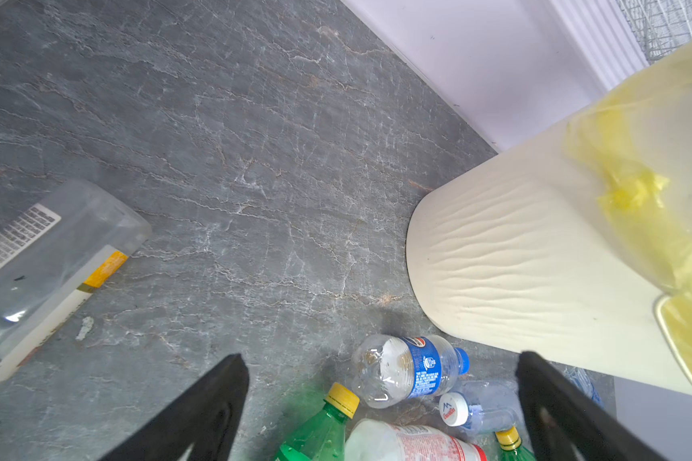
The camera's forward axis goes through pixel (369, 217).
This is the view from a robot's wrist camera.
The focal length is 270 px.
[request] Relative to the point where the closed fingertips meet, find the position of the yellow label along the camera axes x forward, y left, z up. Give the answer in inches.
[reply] (3.8, 7.2, 0.8)
